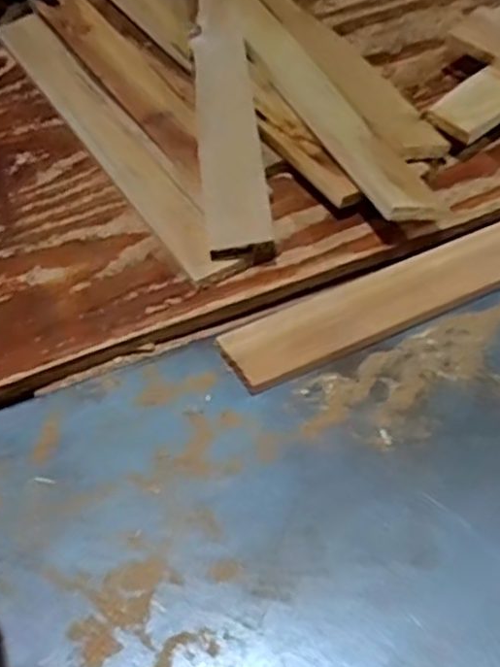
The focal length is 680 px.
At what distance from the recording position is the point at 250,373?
1.801ft

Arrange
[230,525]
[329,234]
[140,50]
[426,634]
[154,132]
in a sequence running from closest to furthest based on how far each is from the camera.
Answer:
[426,634], [230,525], [329,234], [154,132], [140,50]

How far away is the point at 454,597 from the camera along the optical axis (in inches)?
17.75

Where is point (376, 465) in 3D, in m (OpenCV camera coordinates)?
(0.096, 0.101, 0.511)

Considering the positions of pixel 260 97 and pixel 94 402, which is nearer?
pixel 94 402

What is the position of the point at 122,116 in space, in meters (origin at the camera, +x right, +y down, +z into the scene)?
(-0.131, -0.224, 0.731)

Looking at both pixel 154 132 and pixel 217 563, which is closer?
pixel 217 563

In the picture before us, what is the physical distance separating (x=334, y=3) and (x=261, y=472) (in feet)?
2.116

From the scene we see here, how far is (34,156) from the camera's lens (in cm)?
72.4

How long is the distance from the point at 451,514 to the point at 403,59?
1.763 ft

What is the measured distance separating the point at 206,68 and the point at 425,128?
9.20 inches

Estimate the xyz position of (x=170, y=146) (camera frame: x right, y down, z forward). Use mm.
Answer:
(-78, -183, 692)

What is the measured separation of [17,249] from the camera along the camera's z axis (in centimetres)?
64.6

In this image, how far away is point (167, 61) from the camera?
2.567 feet

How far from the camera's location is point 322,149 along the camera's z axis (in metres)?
0.659

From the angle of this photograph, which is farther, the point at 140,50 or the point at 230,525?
the point at 140,50

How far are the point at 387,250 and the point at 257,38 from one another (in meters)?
0.307

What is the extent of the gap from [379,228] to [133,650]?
0.406 metres

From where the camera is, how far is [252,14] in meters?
0.800

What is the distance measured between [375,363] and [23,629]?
1.085ft

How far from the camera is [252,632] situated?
1.453 feet

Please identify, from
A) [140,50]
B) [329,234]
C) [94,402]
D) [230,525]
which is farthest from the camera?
[140,50]

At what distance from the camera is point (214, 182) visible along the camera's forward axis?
0.650 meters
